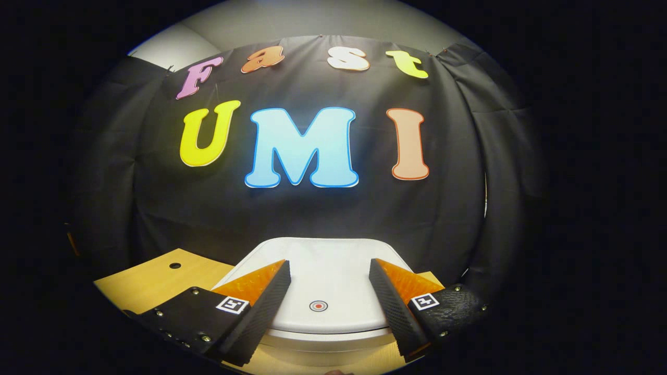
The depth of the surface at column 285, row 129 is 480 millimetres.
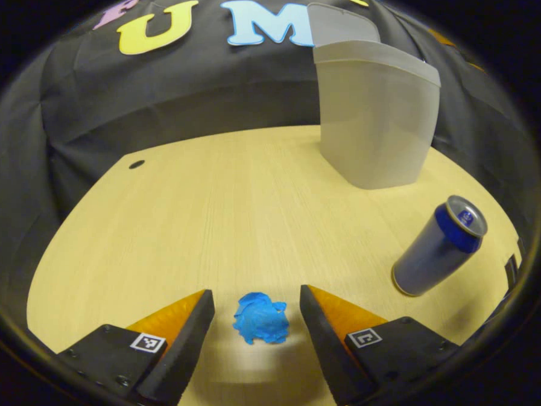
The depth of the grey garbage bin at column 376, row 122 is 240 millimetres.
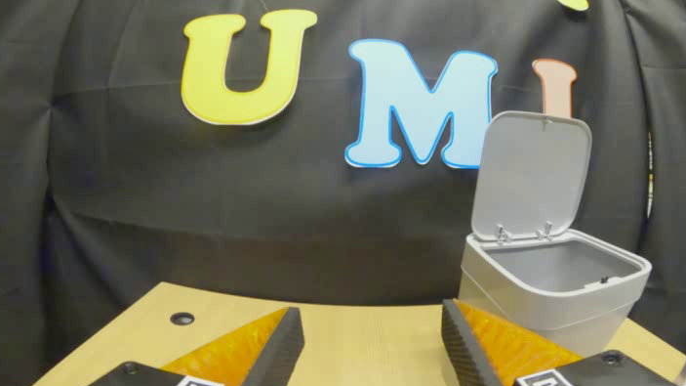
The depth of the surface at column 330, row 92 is 698 millimetres.
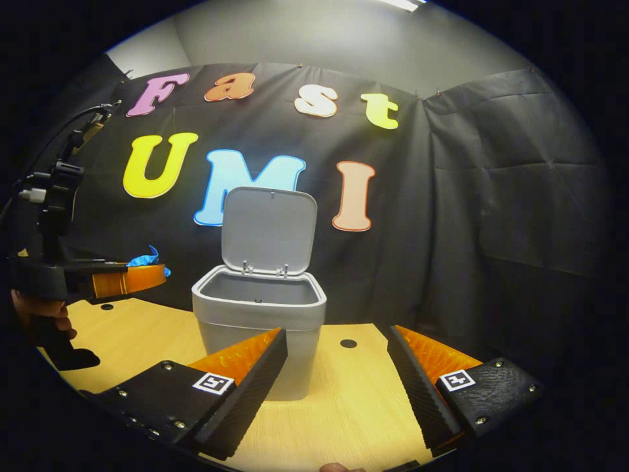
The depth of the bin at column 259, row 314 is 251 millimetres.
